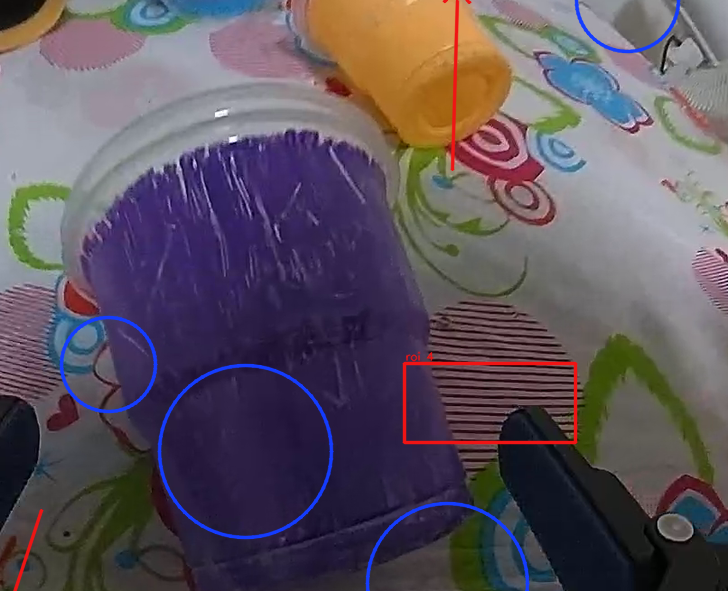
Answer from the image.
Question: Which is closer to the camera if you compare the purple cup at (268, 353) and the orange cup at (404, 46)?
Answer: The purple cup.

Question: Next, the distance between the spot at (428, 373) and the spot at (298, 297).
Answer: Approx. 2.8cm.

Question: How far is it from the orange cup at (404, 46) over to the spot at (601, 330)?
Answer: Approx. 12.3cm.

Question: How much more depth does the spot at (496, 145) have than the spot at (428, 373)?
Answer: Approx. 14.0cm.

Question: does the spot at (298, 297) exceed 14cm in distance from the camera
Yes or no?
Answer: No.

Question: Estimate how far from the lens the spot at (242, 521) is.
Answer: Approx. 7.8cm.

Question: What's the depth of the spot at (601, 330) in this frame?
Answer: Approx. 18.2cm.

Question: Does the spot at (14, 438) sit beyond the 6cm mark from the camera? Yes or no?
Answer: Yes.

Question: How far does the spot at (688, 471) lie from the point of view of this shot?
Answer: Approx. 15.4cm.

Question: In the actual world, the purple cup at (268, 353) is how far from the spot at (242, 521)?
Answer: Approx. 2.6cm.

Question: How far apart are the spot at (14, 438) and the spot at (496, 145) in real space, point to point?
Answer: Approx. 21.5cm.

